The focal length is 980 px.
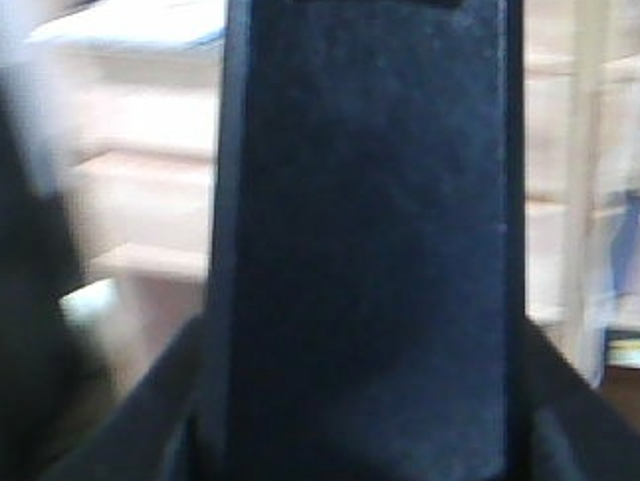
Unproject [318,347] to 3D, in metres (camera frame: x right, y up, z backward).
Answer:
(0.000, -0.008, -0.077)

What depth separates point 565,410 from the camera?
2.82 inches

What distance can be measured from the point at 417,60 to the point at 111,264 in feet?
3.310

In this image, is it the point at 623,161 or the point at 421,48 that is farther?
the point at 623,161

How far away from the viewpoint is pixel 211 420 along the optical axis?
0.084 m

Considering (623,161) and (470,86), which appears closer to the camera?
(470,86)

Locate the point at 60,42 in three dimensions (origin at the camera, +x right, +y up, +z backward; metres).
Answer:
(-0.251, 0.191, -0.943)

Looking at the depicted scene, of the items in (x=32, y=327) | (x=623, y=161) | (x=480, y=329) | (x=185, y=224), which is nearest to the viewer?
(x=480, y=329)

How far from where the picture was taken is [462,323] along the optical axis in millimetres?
74

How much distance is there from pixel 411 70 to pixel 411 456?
0.031 m

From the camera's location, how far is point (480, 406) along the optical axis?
0.223ft

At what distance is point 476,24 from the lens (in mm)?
78

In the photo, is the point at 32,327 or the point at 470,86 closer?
the point at 470,86

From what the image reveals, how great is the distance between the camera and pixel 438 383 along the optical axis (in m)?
0.069

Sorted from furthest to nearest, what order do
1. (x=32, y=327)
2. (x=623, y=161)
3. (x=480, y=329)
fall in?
(x=32, y=327) > (x=623, y=161) > (x=480, y=329)

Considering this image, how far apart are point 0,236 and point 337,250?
120.0cm

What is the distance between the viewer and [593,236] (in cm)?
84.5

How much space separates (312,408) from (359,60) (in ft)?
0.096

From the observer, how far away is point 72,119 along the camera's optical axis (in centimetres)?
97.9

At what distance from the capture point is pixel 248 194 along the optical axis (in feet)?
0.291

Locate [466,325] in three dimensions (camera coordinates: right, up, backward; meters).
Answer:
(0.011, -0.006, -0.074)

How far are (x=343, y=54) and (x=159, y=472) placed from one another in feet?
0.133
